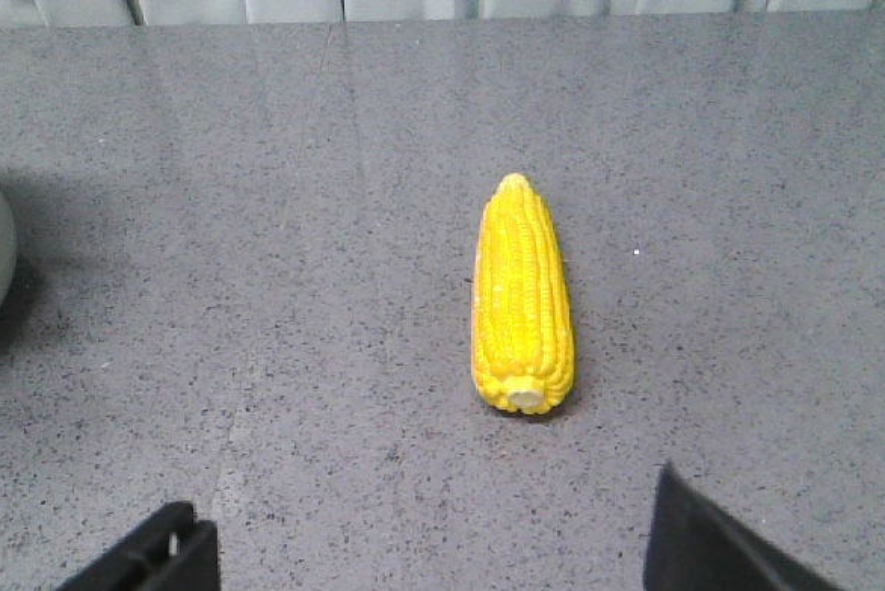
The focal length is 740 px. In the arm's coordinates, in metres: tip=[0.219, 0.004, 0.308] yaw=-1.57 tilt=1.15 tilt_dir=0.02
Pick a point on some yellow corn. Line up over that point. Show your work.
Yellow corn: pixel (523, 295)
Where the gripper would land: below the image
Gap right in the image ≈ 0.042 m
Gap up in the image ≈ 0.224 m
Image right, in the arm's axes = (cos(yaw), sin(yaw)) = (cos(-1.57), sin(-1.57)) = (0.001, -1.000)
Image up, in the arm's axes = (-sin(yaw), cos(yaw)) = (1.000, 0.001)
Move = gap right · image right + gap up · image up = 0.042 · (0.001, -1.000) + 0.224 · (1.000, 0.001) = (0.224, -0.042) m
Target = tip + move = (0.219, 0.004) + (0.224, -0.042) = (0.443, -0.038) m
Length of the move = √(0.224² + (-0.042)²) = 0.228 m
Already lined up (within 0.02 m)? 0.228 ≥ 0.02, so no
